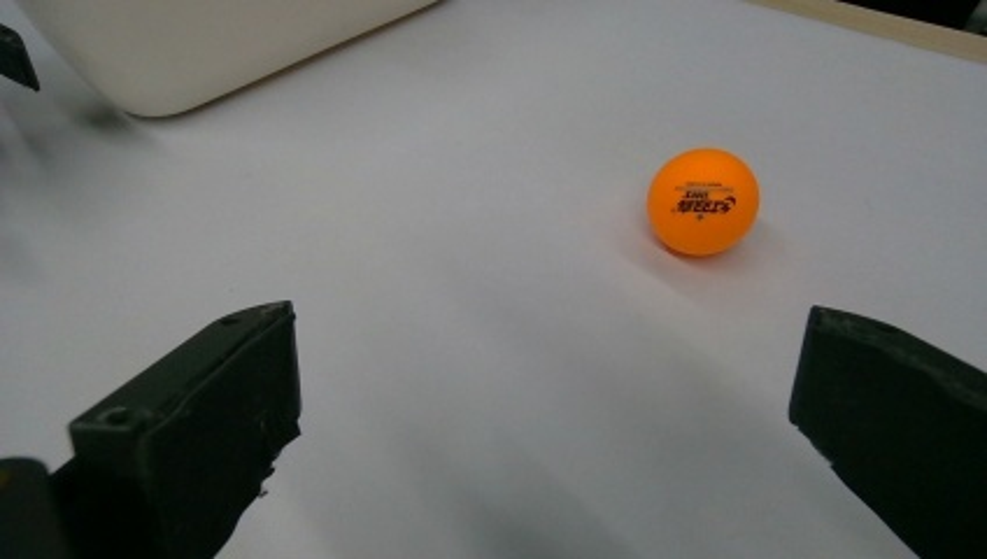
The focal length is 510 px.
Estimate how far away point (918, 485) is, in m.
0.07
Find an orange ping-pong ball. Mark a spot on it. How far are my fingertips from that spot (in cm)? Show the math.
Where the fingertips would meet: at (532, 308), depth ≈ 11.2 cm
Orange ping-pong ball: at (704, 196), depth ≈ 17.6 cm
Ahead = object depth − fingertip depth = 17.6 − 11.2 = 6.4 cm
Right of the fingertips ≈ 6.5 cm
Down from the fingertips ≈ -3.5 cm
Total distance = √(ahead² + right² + down²) = √(6.4² + 6.5² + (-3.5)²) = 9.8 cm
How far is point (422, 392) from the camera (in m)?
0.17
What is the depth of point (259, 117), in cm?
28.2
